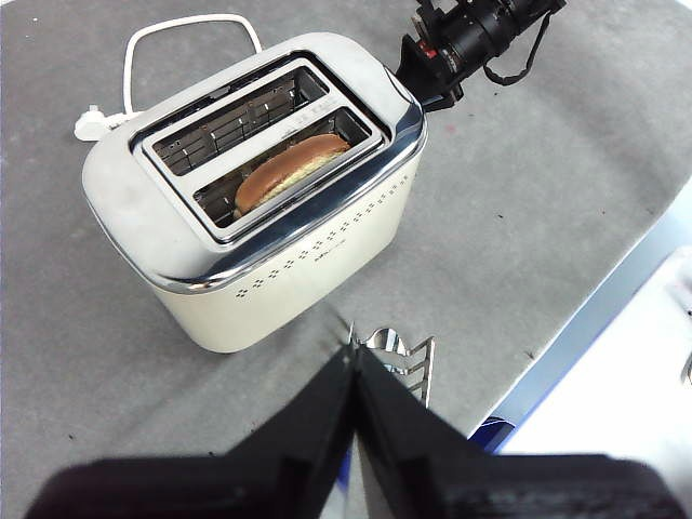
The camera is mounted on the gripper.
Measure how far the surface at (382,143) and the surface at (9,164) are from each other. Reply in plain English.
The 3D distance between the surface at (382,143) and the surface at (9,164) comes to 441mm.
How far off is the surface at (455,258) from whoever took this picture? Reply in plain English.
The surface at (455,258) sits 542mm from the camera.
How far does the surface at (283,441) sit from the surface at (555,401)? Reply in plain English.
In the real scene, the surface at (555,401) and the surface at (283,441) are separated by 469mm, point to point.
